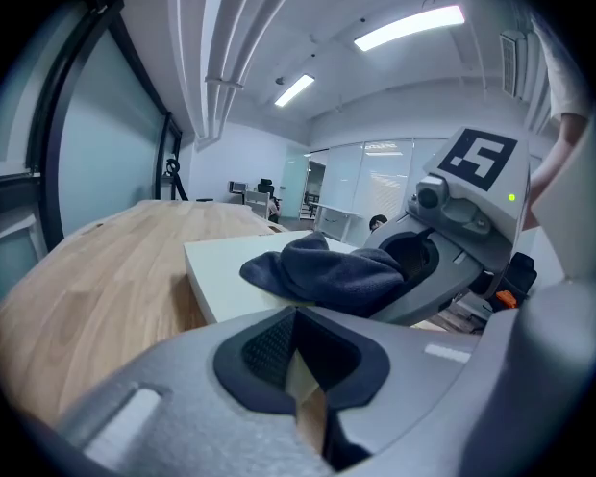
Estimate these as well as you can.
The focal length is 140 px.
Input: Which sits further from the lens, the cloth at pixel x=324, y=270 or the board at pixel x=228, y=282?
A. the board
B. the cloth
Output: A
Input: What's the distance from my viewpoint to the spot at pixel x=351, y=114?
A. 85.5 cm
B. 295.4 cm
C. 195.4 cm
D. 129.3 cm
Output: B
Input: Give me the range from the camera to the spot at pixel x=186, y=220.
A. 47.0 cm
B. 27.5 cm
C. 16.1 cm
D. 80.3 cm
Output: A
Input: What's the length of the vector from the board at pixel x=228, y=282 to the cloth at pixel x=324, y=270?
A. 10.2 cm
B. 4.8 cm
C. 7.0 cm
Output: A
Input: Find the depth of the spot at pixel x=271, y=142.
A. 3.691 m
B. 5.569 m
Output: A
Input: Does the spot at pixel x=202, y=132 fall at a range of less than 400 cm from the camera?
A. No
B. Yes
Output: B
